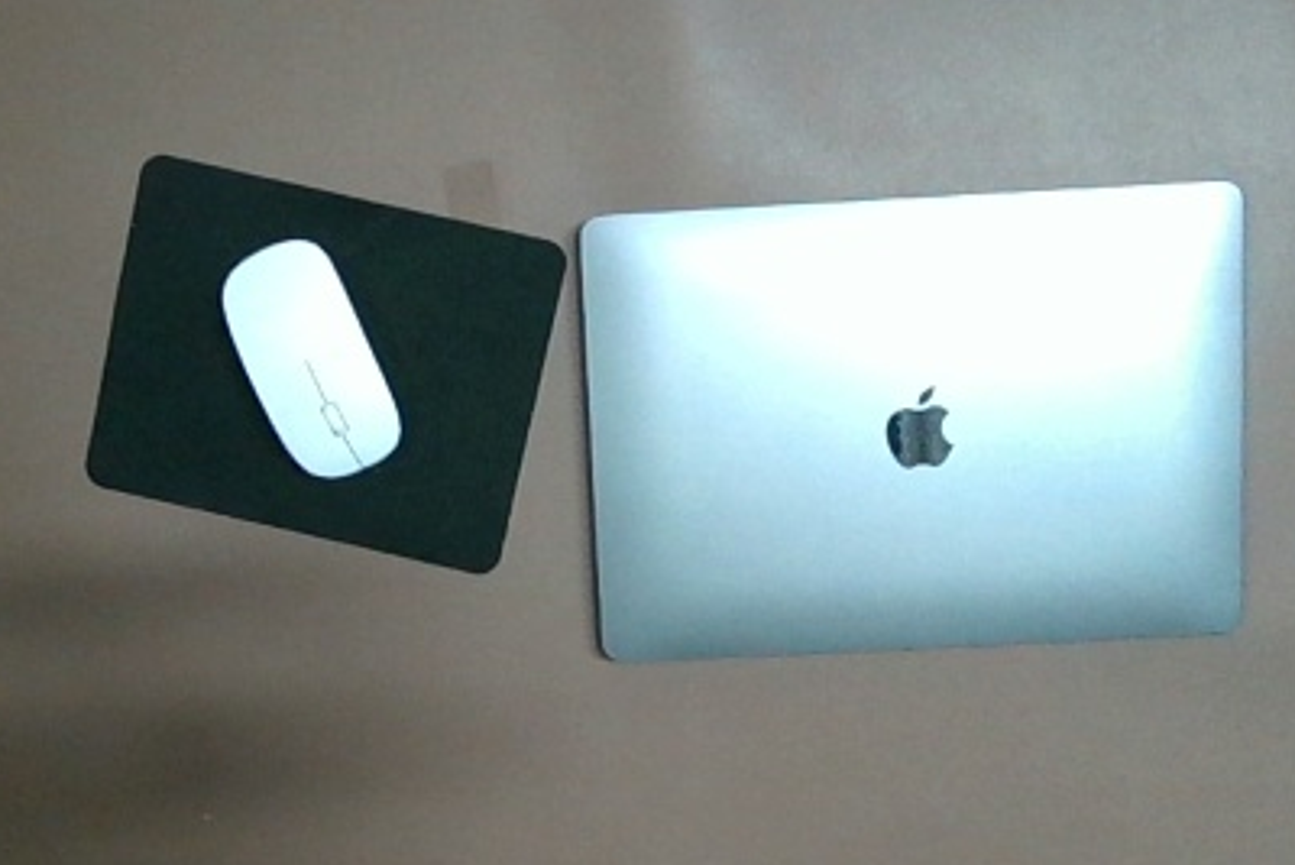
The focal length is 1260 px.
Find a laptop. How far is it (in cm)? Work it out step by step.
Location: (891, 422)
Endpoints: (589, 437), (1242, 406)
Apparent span = √((1242 - 589)² + (437 - 406)²) = 654 px
True span ≈ 30.3 cm
Distance = focal length · true span / apparent span = 1260 · 30.3 / 654 = 58.4 cm
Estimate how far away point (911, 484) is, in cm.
58.7
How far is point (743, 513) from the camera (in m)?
0.593
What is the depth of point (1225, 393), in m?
0.576
